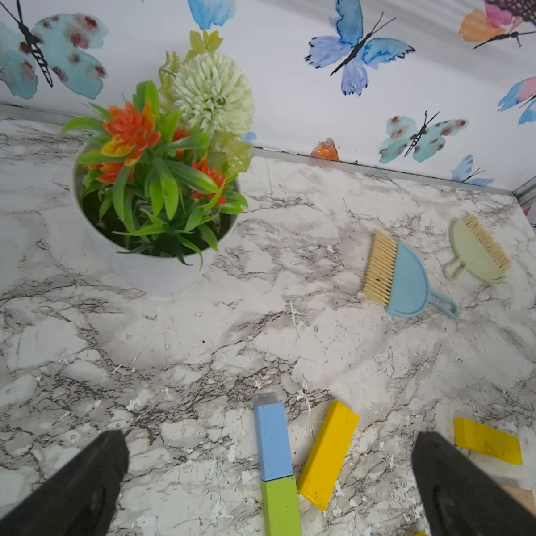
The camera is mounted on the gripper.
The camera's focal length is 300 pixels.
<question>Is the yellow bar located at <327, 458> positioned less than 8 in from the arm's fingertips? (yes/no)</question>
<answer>No.</answer>
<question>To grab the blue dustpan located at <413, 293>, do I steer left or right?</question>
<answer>I'd say right.</answer>
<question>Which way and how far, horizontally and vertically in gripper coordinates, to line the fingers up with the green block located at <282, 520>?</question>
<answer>The in-plane displacement from the gripper axis to the green block located at <282, 520> amounts to 1.3 cm to the right and 21.5 cm down.</answer>
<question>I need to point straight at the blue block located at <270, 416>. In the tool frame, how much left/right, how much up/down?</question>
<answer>Aligning the claw with the blue block located at <270, 416> in the gripper's own frame takes 0.3 cm to the right and 16.4 cm down.</answer>
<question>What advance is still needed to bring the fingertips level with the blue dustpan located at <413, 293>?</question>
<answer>Roughly 31.8 cm ahead of the tips.</answer>
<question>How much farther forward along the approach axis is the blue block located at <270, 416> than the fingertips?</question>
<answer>Roughly 14.4 cm ahead of the tips.</answer>
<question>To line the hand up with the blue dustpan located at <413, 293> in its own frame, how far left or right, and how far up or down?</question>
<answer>You'd move 21.4 cm to the right and 13.5 cm down.</answer>
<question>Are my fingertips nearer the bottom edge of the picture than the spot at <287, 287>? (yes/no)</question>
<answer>Yes.</answer>
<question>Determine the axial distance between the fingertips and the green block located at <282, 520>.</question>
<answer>Close to 8.3 cm.</answer>
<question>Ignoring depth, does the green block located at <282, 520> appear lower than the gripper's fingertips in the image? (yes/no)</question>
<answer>Yes.</answer>
